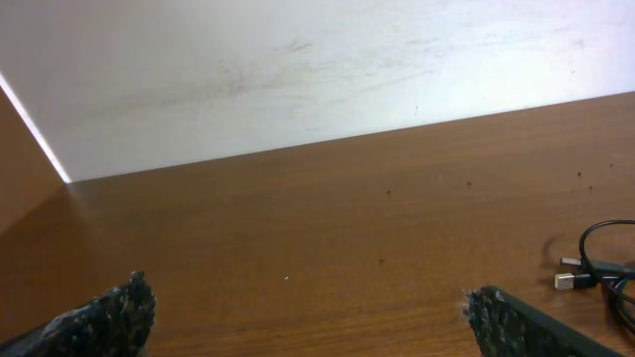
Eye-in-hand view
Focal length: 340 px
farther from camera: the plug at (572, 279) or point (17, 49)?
point (17, 49)
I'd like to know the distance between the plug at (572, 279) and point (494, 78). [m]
0.405
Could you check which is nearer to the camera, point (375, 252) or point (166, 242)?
point (375, 252)
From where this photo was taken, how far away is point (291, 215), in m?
0.438
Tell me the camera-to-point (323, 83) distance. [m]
0.584
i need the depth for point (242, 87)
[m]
0.590
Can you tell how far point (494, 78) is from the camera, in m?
0.573
